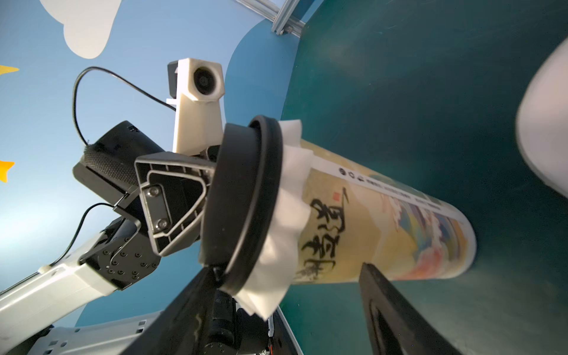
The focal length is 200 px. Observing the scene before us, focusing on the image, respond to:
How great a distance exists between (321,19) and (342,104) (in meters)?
0.34

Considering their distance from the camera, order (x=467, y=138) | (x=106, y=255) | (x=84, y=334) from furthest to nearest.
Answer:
1. (x=84, y=334)
2. (x=106, y=255)
3. (x=467, y=138)

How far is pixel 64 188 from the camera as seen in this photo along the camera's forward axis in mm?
531

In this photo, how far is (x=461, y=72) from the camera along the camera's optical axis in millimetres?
178

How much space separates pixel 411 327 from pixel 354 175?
7.1 cm

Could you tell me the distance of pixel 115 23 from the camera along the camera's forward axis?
1.793ft

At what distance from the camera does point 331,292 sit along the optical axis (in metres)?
0.26

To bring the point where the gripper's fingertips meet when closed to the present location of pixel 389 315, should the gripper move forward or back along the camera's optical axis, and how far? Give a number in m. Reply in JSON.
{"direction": "back", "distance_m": 0.023}

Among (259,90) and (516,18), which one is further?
(259,90)

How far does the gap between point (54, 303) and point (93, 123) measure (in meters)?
0.45

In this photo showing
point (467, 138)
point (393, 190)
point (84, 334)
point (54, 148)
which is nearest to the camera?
point (393, 190)

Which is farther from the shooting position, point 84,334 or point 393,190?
point 84,334

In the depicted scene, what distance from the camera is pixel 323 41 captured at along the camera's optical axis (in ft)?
1.54

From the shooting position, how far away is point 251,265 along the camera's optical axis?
0.08m

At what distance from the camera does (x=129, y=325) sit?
30.5cm

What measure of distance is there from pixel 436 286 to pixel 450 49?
201 mm

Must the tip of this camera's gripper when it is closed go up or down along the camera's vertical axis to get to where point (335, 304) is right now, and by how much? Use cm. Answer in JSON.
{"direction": "down", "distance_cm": 10.7}

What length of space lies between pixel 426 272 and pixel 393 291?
9.0 cm

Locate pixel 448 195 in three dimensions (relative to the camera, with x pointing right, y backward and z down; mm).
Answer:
(139, -167, 20)

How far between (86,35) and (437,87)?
0.80 metres

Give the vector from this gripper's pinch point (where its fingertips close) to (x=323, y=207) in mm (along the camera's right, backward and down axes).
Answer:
(19, -1, -34)

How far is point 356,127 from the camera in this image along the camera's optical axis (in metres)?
0.28

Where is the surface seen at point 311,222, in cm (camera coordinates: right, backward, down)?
(1.3, -9.2, 2.2)

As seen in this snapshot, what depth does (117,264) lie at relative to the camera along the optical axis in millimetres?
248

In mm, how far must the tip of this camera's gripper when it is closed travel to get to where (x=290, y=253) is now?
21

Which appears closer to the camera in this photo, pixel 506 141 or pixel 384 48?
pixel 506 141

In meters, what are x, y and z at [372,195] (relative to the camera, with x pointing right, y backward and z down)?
(0.053, -0.117, 0.014)
